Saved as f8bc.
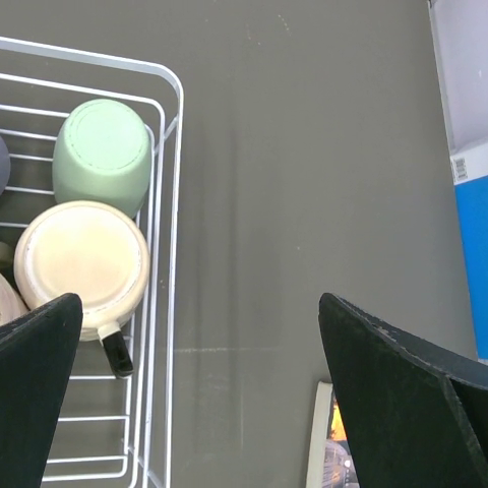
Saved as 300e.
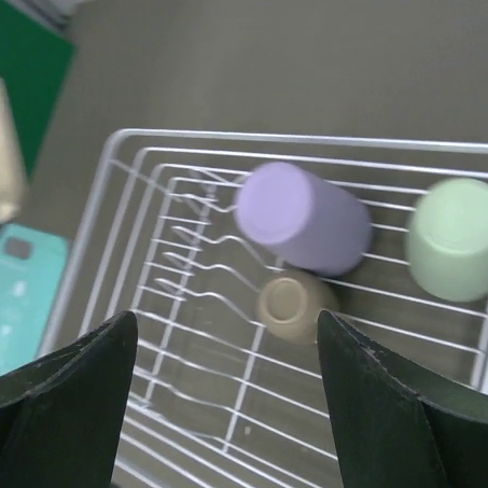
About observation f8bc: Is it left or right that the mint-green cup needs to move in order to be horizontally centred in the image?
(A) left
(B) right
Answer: B
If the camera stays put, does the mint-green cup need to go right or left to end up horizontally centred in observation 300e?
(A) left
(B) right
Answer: A
